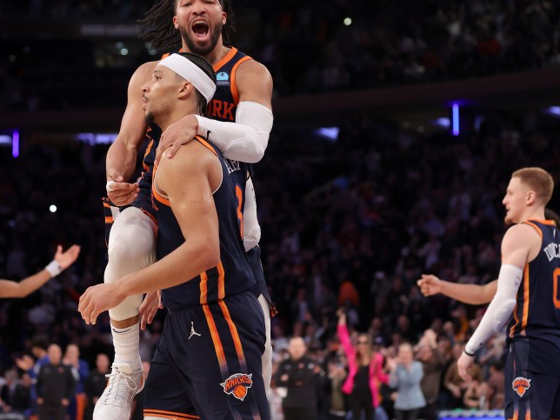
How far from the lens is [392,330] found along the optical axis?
1842cm

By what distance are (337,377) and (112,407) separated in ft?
37.1

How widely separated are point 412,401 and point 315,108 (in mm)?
11989

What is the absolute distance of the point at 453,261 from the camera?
19.2 m

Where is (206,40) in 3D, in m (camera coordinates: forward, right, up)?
(5.35, -0.38, 0.88)

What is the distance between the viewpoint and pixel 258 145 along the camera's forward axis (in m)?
4.91

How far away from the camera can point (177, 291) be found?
4.62 meters

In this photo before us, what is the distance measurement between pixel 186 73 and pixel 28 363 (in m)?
13.9

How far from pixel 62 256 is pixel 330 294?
34.1 ft

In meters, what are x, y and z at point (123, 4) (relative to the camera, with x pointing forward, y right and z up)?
(30.57, -4.64, 6.10)

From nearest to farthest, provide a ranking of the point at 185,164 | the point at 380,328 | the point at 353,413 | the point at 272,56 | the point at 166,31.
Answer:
the point at 185,164 < the point at 166,31 < the point at 353,413 < the point at 380,328 < the point at 272,56

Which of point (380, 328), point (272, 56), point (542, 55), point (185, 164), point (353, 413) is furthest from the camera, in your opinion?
point (272, 56)

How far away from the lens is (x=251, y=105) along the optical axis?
5143 millimetres

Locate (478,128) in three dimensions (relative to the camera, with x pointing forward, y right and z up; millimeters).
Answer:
(24338, 4670, 1922)

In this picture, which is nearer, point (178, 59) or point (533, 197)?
point (178, 59)

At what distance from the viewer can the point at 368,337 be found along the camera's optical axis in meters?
15.5

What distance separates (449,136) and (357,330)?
641 centimetres

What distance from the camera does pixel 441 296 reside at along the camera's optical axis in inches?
730

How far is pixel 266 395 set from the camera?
470 cm

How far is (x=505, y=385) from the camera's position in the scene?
674 cm

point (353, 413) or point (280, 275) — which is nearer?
point (353, 413)

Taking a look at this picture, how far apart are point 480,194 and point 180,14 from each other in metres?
16.1

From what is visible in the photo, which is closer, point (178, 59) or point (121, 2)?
point (178, 59)
